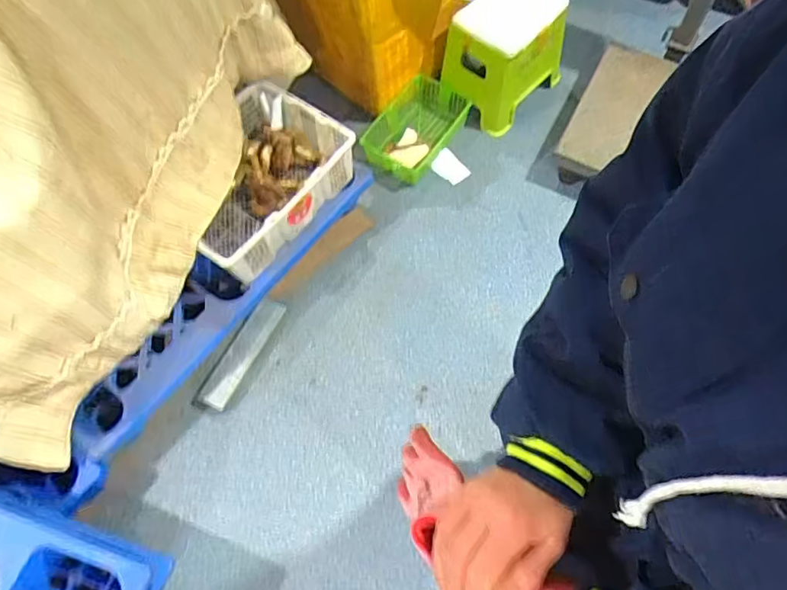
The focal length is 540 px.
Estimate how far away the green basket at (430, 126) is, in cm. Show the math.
Opposite edges: (446, 86), (381, 171)
Physical size ≈ 32.6 cm
Size in pixels = sqrt((446 - 381)^2 + (171 - 86)^2) = 107 px
Depth = focal length * physical size / size in pixels = 540 * 32.6 / 107 = 164.5 cm
